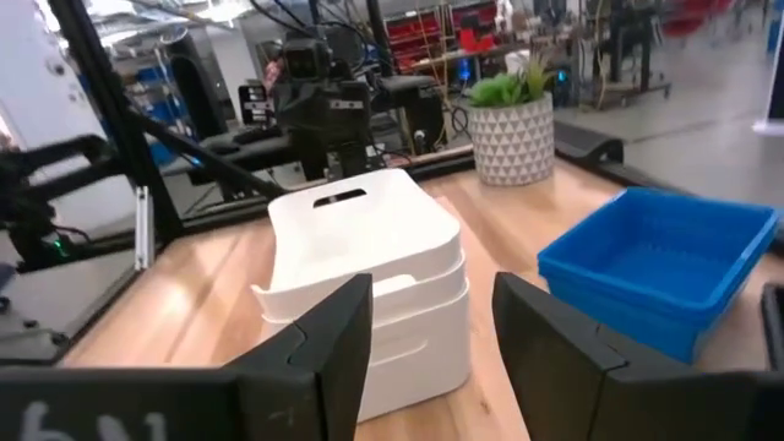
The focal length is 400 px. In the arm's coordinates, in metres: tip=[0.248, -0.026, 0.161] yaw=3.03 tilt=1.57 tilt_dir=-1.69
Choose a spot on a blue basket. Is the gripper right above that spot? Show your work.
Blue basket: at (649, 267)
Spot straight below the gripper: below the image
Offset right in the image ≈ 0.210 m
Offset up in the image ≈ 0.231 m
Image right, in the arm's axes = (cos(yaw), sin(yaw)) = (cos(3.03), sin(3.03)) = (-0.994, 0.111)
Image up, in the arm's axes = (-sin(yaw), cos(yaw)) = (-0.111, -0.994)
Move = offset right × image right + offset up × image up = 0.210 × (-0.994, 0.111) + 0.231 × (-0.111, -0.994) = (-0.234, -0.206) m
New position = tip + move = (0.248, -0.026) + (-0.234, -0.206) = (0.014, -0.232) m
Distance to move = √((-0.234)² + (-0.206)²) = 0.312 m
Lined up (within 0.02 m)? 0.312 ≥ 0.02, so no
